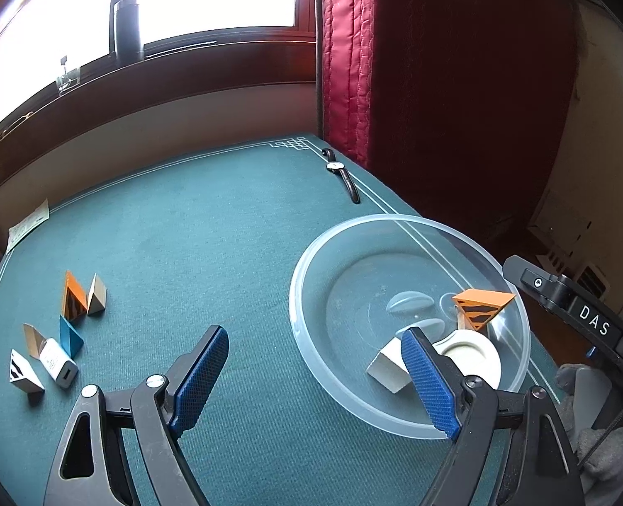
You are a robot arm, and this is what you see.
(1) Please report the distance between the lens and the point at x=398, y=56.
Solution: It's 30.8 centimeters away.
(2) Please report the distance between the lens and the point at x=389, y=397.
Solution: It's 16.3 centimeters away.
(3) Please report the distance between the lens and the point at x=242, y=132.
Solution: It's 53.3 centimeters away.
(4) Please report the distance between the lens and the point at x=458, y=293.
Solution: It's 23.8 centimeters away.
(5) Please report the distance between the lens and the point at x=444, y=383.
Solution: It's 6.9 centimeters away.
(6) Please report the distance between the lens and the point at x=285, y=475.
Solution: It's 12.1 centimeters away.
